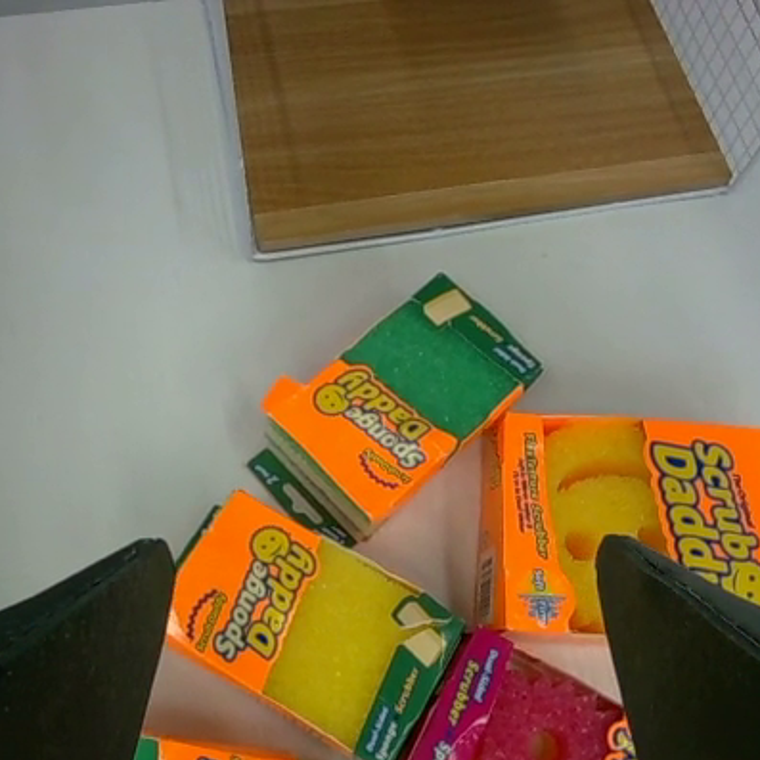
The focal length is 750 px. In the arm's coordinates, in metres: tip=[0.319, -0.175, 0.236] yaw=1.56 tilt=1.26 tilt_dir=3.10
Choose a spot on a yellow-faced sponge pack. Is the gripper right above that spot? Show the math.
Yellow-faced sponge pack: at (339, 642)
Going straight down, the gripper lands at: (349, 665)
Gap right in the picture ≈ -0.004 m
Gap up in the picture ≈ 0.010 m
Picture right, in the arm's axes = (cos(yaw), sin(yaw)) = (cos(1.56), sin(1.56)) = (0.011, 1.000)
Picture up, in the arm's axes = (-sin(yaw), cos(yaw)) = (-1.000, 0.011)
Move = gap right × picture right + gap up × picture up = -0.004 × (0.011, 1.000) + 0.010 × (-1.000, 0.011) = (-0.010, -0.004) m
New position = tip + move = (0.319, -0.175) + (-0.010, -0.004) = (0.309, -0.179) m
Distance to move = √((-0.010)² + (-0.004)²) = 0.011 m
Lined up (within 0.02 m)? 0.011 < 0.02, so yes
